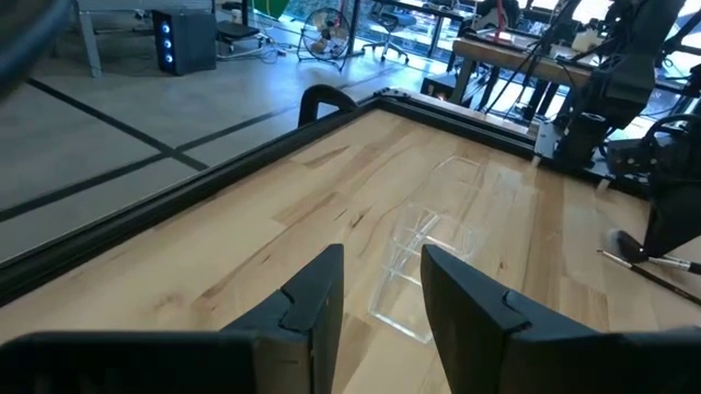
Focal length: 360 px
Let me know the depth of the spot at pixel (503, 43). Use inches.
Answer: 70.8
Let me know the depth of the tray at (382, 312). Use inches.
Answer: 11.6
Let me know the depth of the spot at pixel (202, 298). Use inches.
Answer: 11.0
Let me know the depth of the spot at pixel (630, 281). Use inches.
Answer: 15.0
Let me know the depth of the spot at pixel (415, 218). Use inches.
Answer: 16.4
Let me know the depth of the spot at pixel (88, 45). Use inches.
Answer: 105.2
